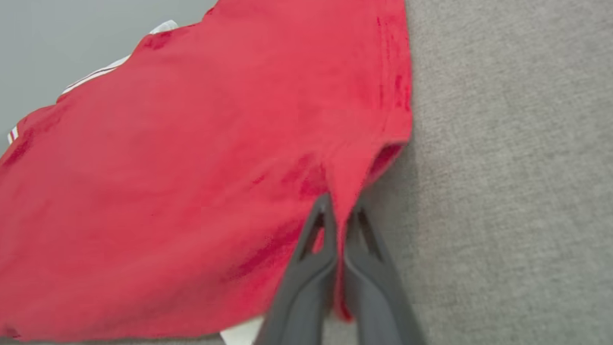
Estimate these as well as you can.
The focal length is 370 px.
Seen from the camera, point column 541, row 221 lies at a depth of 4.6 inches.
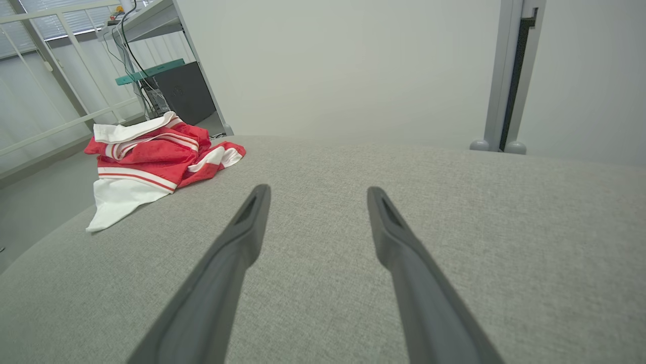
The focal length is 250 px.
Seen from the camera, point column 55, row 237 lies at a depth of 13.8 inches.
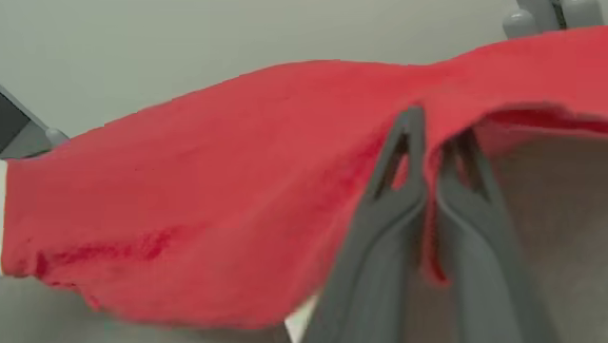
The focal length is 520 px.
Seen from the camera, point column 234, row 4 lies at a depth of 27.1 inches.
